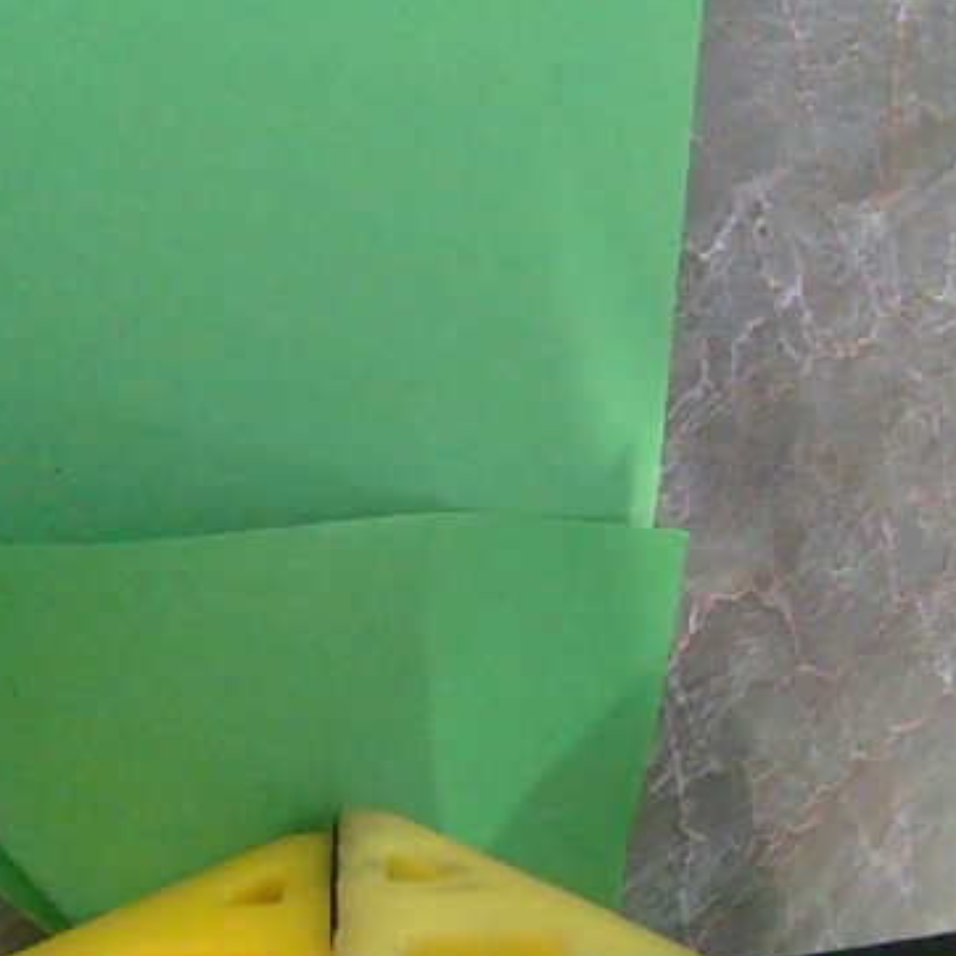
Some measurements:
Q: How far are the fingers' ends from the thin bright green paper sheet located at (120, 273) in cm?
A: 6cm
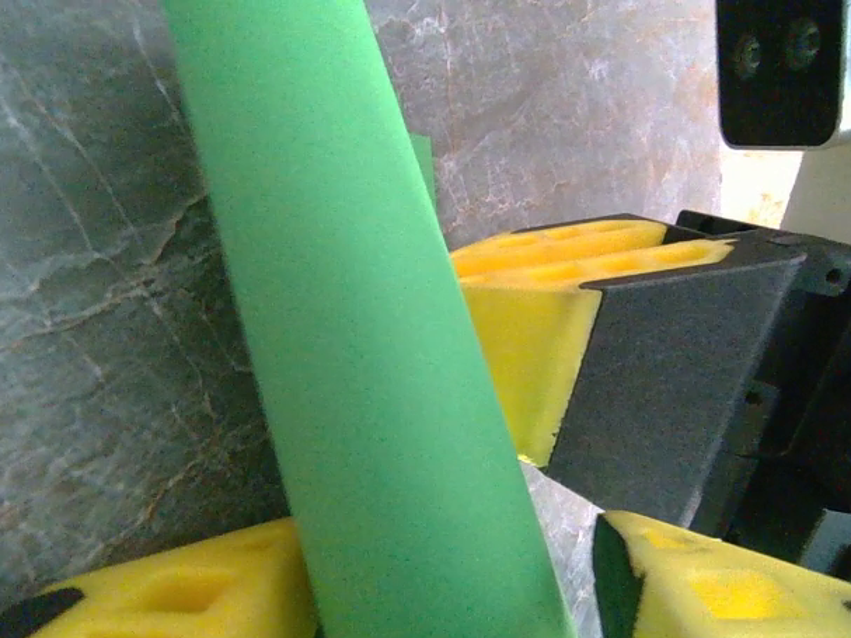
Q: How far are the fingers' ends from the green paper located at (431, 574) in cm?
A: 3cm
